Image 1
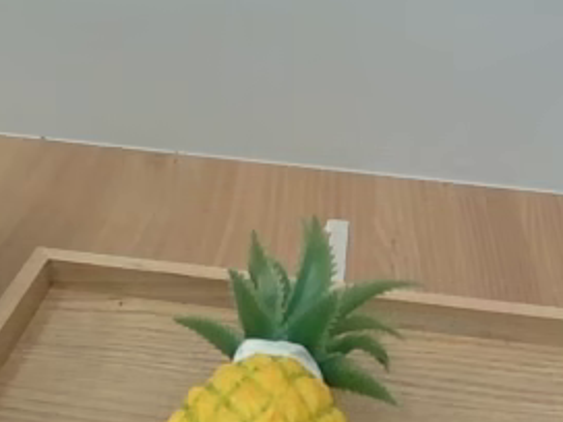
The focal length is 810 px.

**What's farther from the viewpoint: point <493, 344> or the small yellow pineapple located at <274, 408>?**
point <493, 344>

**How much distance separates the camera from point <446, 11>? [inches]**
17.0

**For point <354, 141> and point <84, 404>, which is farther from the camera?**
point <354, 141>

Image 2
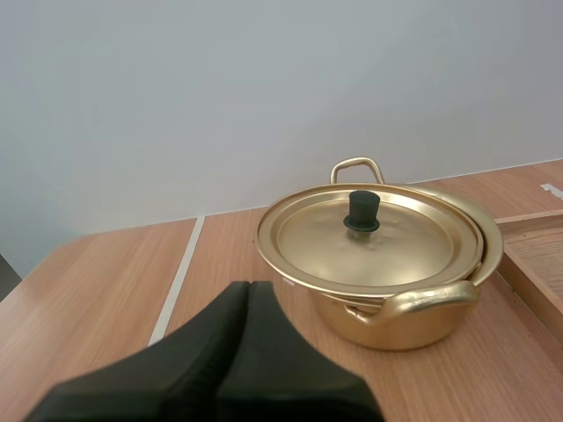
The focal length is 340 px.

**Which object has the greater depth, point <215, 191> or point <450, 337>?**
point <215, 191>

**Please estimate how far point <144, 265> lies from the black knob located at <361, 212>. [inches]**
11.2

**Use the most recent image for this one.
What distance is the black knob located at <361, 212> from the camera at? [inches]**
10.1

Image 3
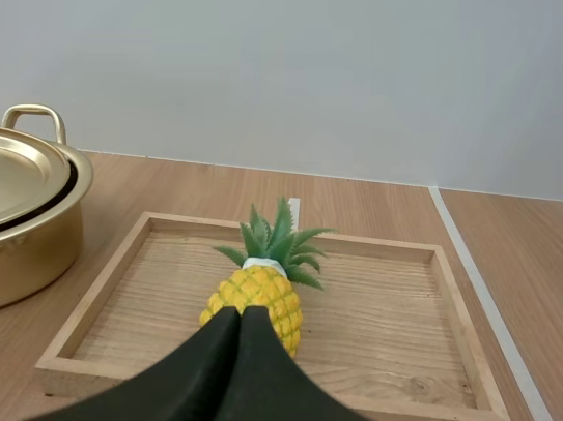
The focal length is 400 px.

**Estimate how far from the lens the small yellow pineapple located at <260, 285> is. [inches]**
8.8

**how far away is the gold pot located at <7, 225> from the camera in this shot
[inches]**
9.9

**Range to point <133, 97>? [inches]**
17.9

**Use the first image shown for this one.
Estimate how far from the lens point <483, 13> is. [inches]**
16.9

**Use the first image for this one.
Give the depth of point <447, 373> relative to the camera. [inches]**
12.6

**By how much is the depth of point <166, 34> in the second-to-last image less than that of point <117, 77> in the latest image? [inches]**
2.6

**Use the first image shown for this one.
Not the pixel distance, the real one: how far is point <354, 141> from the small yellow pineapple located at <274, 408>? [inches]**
11.2

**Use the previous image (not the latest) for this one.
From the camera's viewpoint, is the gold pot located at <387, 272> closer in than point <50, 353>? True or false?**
true

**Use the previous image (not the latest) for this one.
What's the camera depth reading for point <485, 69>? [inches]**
16.0

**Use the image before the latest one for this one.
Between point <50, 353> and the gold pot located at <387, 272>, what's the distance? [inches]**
12.0

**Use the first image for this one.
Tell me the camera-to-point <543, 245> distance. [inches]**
16.8

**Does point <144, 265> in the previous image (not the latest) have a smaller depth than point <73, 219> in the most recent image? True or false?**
false

